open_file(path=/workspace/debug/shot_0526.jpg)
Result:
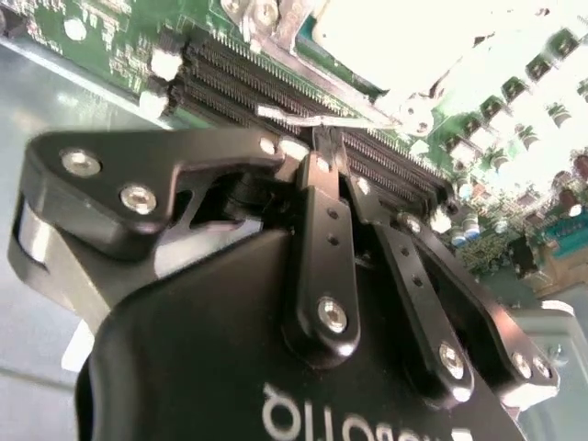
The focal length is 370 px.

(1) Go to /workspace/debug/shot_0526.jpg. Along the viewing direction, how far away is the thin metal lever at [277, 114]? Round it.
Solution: 7 inches
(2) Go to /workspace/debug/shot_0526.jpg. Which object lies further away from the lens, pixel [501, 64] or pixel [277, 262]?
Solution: Pixel [501, 64]
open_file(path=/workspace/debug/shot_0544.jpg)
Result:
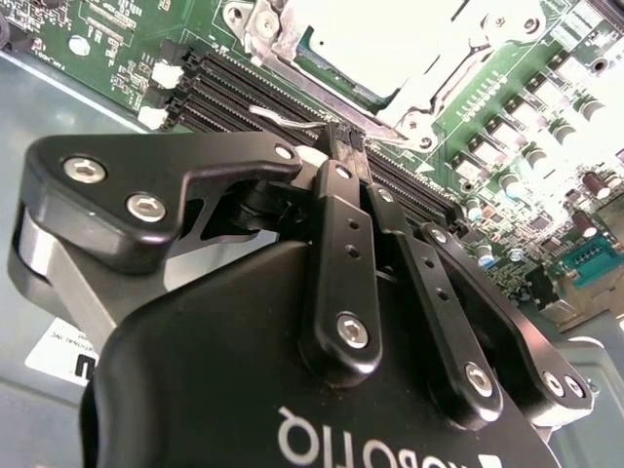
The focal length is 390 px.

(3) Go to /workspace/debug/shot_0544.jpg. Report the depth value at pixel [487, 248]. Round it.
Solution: 8 inches
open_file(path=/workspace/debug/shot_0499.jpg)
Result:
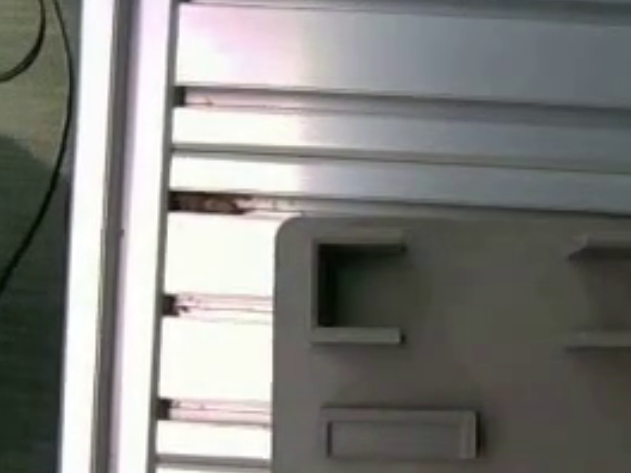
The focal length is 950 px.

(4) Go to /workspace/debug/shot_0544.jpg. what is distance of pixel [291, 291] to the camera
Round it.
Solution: 3 inches
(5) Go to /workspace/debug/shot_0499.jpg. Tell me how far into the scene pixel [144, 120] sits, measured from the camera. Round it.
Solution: 15 inches
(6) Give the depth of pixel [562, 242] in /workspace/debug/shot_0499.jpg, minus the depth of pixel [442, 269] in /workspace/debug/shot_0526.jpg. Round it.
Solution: 9 inches
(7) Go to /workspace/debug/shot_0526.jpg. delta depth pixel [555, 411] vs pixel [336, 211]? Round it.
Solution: 2 inches
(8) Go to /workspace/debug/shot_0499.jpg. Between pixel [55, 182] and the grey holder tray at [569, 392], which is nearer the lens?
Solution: The grey holder tray at [569, 392]
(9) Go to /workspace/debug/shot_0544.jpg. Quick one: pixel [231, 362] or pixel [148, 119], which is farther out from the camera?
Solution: Pixel [148, 119]
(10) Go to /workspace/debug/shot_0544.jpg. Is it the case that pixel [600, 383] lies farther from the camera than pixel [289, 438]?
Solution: Yep
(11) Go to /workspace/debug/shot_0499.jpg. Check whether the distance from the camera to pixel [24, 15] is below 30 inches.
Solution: Nope
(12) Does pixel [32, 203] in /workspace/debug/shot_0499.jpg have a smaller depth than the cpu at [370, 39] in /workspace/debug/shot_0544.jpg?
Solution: Nope
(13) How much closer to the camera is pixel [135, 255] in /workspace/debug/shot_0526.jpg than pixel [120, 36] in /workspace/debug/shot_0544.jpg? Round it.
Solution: 3 inches
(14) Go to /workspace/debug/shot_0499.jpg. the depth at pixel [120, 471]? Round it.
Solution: 14 inches
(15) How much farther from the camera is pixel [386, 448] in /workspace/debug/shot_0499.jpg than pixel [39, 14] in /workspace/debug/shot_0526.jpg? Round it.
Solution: 7 inches
